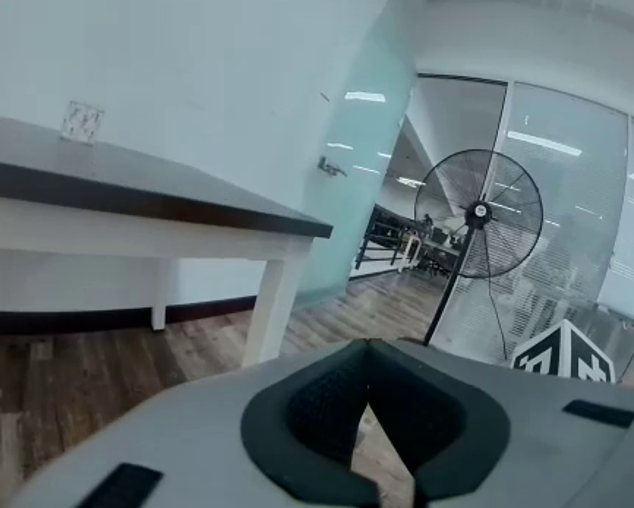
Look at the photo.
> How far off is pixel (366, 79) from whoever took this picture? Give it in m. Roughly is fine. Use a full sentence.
Relative to the camera, pixel (366, 79) sits at a depth of 1.4 meters.
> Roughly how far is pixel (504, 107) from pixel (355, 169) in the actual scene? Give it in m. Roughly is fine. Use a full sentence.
distance from pixel (504, 107) to pixel (355, 169) is roughly 1.6 meters
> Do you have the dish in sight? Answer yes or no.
no
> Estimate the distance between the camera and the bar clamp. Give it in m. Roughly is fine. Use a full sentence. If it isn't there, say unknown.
unknown
